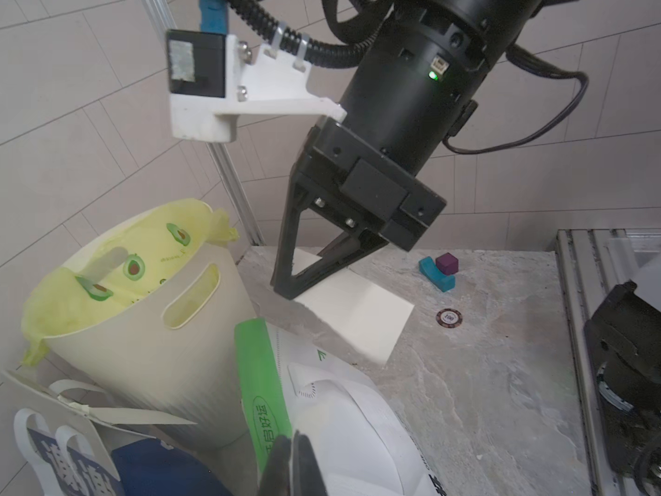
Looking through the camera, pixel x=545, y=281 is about 57.5 cm away.
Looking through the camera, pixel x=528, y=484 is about 36.5 cm away.
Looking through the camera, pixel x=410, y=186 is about 15.0 cm away.
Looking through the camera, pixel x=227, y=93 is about 16.1 cm away.
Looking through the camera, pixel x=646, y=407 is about 38.8 cm away.
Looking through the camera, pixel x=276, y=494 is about 6.4 cm away.
